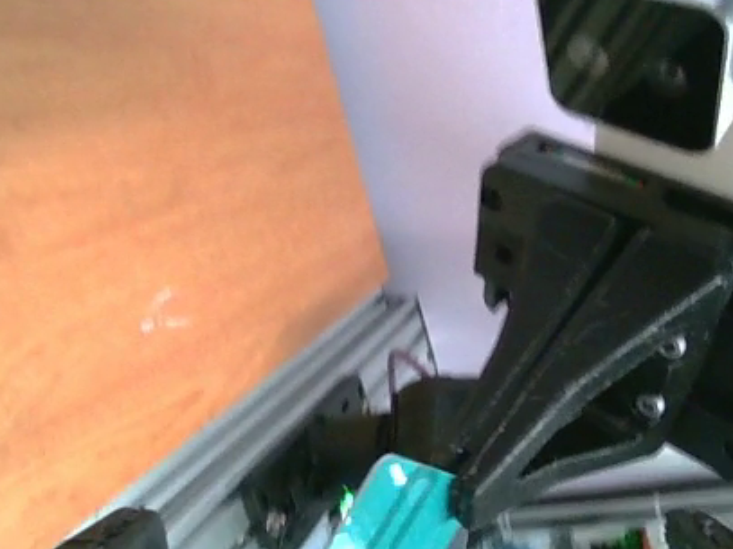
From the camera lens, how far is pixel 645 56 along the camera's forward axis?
0.457 feet

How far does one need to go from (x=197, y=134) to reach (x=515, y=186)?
1.181ft

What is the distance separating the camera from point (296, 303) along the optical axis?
585 millimetres

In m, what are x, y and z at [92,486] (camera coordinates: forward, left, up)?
(0.362, 0.139, -0.108)

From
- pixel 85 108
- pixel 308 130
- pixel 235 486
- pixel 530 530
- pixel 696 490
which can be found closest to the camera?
pixel 85 108

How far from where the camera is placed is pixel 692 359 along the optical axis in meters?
0.166

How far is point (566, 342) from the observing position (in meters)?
0.151

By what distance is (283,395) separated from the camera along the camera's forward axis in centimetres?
54.2

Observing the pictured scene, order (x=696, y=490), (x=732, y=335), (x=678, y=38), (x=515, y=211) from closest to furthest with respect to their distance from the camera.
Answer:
(x=678, y=38)
(x=732, y=335)
(x=515, y=211)
(x=696, y=490)

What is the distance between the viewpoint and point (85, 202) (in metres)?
0.397

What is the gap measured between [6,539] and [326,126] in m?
0.485

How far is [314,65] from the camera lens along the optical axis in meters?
0.704

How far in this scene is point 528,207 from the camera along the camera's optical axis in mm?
189

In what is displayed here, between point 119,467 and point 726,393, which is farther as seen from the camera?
point 119,467

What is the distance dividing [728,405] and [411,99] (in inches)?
24.44

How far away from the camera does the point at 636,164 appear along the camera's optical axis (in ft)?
0.607

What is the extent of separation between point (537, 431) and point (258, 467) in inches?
14.55

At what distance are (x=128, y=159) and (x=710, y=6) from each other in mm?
372

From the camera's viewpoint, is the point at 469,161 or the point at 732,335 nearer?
the point at 732,335

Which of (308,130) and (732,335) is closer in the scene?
(732,335)

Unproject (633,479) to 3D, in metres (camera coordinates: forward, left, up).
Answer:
(0.754, -0.295, -0.227)

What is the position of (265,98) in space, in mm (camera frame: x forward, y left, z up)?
(603, 84, 148)

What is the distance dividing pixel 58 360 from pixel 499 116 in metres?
0.522
